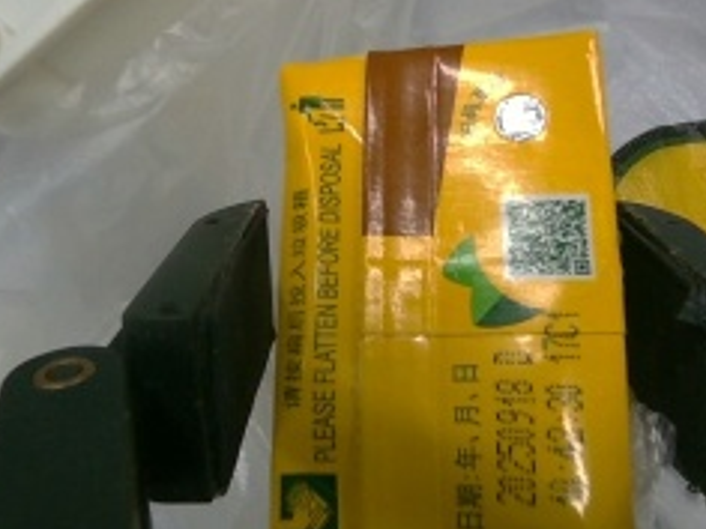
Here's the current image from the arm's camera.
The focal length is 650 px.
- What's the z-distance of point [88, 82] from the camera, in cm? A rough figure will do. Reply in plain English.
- Seen from the camera, point [88, 82] lies at a depth of 13 cm.
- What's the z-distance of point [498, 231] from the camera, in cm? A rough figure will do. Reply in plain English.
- Seen from the camera, point [498, 231] lies at a depth of 8 cm.
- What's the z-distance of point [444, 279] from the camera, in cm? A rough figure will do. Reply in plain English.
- Seen from the camera, point [444, 279] lies at a depth of 7 cm.
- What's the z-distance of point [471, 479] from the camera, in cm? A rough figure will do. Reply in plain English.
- Seen from the camera, point [471, 479] lies at a depth of 7 cm.
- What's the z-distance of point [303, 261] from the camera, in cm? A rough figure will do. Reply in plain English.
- Seen from the camera, point [303, 261] lies at a depth of 8 cm.
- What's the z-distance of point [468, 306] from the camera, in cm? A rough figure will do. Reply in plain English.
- Seen from the camera, point [468, 306] lies at a depth of 7 cm.
